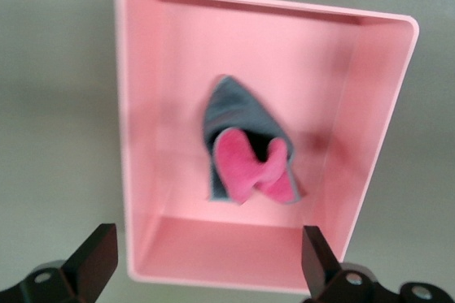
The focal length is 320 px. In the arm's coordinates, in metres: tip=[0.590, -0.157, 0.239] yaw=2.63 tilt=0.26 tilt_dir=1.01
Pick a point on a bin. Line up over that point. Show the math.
Bin: at (137, 125)
Where the gripper would land: (224, 101)
Gap right in the image ≈ -0.087 m
Gap up in the image ≈ -0.008 m
Image right, in the arm's axes = (cos(yaw), sin(yaw)) = (cos(2.63), sin(2.63)) = (-0.872, 0.490)
Image up, in the arm's axes = (-sin(yaw), cos(yaw)) = (-0.490, -0.872)
Move = gap right × image right + gap up × image up = -0.087 × (-0.872, 0.490) + (-0.008) × (-0.490, -0.872) = (0.080, -0.036) m
Target = tip + move = (0.590, -0.157) + (0.080, -0.036) = (0.670, -0.193) m
Distance to move = √(0.080² + (-0.036)²) = 0.088 m
Already lined up (within 0.02 m)? 0.088 ≥ 0.02, so no
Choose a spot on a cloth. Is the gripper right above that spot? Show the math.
Cloth: at (248, 157)
Where the gripper would land: (224, 101)
Gap right in the image ≈ 0.025 m
Gap up in the image ≈ -0.044 m
Image right, in the arm's axes = (cos(yaw), sin(yaw)) = (cos(2.63), sin(2.63)) = (-0.872, 0.490)
Image up, in the arm's axes = (-sin(yaw), cos(yaw)) = (-0.490, -0.872)
Move = gap right × image right + gap up × image up = 0.025 × (-0.872, 0.490) + (-0.044) × (-0.490, -0.872) = (0.000, 0.051) m
Target = tip + move = (0.590, -0.157) + (0.000, 0.051) = (0.590, -0.106) m
Distance to move = √(0.000² + 0.051²) = 0.051 m
Lined up (within 0.02 m)? 0.051 ≥ 0.02, so no
